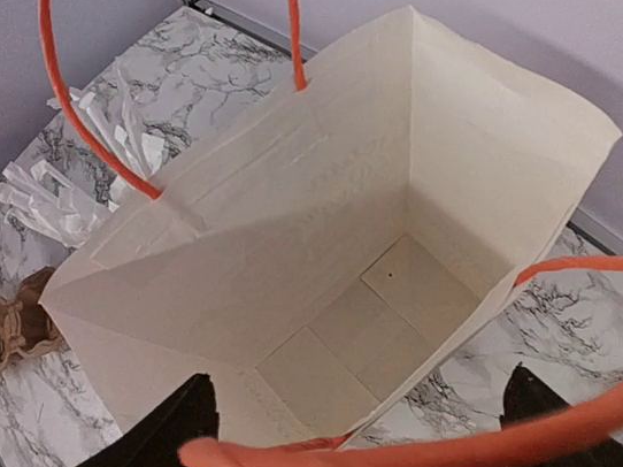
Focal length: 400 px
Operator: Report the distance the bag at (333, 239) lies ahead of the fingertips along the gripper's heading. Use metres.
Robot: 0.187
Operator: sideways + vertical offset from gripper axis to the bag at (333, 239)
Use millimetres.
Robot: left by 17, then down by 68
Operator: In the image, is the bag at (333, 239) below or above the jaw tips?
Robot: above
